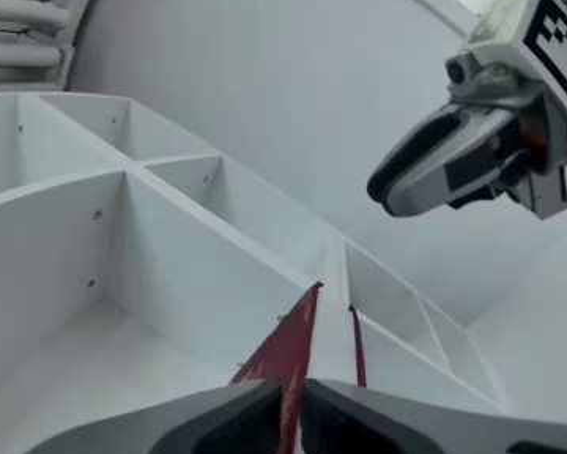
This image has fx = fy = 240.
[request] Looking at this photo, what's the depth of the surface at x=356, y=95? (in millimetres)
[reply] About 744 mm
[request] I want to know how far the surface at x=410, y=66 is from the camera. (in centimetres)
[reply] About 67.7 cm
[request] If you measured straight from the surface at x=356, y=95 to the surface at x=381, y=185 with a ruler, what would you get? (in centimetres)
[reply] About 70.2 cm
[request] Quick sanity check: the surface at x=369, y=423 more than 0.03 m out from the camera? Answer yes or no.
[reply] Yes
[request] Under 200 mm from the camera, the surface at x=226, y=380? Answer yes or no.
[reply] No
